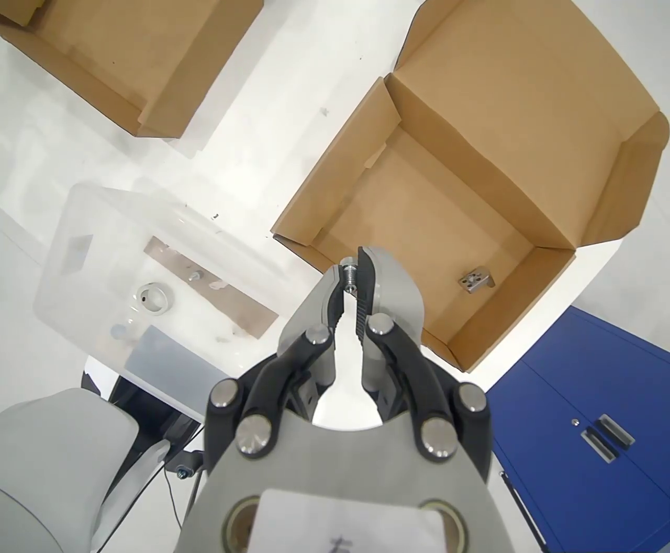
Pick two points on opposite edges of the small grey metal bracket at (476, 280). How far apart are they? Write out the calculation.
Physical size ≈ 4.1 cm
Edges: (463, 287), (490, 274)
Apparent size = √((490 − 463)² + (287 − 274)²) = 30 px
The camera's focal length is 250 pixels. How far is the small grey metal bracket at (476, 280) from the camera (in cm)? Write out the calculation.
Depth = focal length × physical size ÷ apparent size = 250 × 4.1 ÷ 30 = 34.2 cm
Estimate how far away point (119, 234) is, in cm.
34.7
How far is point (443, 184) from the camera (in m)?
0.347
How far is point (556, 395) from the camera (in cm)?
80.4
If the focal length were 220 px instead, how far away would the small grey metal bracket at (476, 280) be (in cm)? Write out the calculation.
Depth = focal length × physical size ÷ apparent size = 220 × 4.1 ÷ 30 = 30.1 cm
